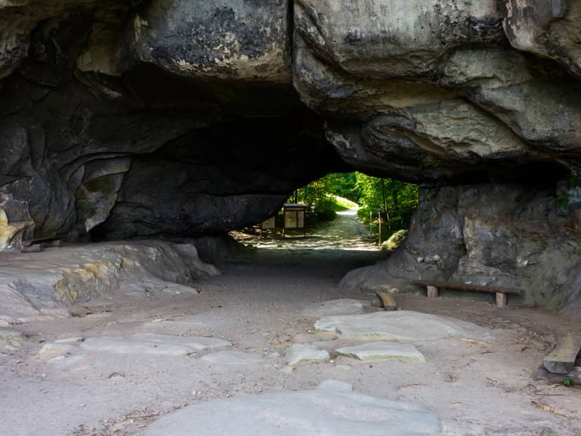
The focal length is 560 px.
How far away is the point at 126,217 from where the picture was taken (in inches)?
500

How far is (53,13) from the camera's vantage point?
307 inches

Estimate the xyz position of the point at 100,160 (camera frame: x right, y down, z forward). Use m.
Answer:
(-3.87, -1.18, 11.56)

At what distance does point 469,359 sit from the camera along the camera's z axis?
5104mm

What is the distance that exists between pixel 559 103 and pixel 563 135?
1.35ft

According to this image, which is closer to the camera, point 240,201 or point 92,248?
point 92,248

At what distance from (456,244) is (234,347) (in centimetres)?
526

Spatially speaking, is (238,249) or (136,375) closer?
(136,375)

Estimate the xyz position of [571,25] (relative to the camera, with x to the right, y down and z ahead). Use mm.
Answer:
(2680, -1833, 5310)

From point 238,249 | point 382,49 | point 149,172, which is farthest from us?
point 238,249

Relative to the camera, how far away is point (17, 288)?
671 cm

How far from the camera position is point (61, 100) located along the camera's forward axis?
9920mm

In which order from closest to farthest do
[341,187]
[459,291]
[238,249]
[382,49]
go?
[382,49] < [459,291] < [238,249] < [341,187]

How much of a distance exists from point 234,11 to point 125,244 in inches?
185

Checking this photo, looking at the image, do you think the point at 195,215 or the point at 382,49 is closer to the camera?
the point at 382,49

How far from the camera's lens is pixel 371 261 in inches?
593

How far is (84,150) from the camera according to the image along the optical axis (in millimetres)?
10927

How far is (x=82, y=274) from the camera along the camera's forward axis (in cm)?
788

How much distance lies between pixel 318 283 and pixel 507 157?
14.5 feet

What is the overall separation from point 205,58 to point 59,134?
12.8ft

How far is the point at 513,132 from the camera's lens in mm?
7534

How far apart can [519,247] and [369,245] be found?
12.2 metres

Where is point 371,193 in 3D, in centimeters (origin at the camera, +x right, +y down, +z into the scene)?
(335, -99, 2305)
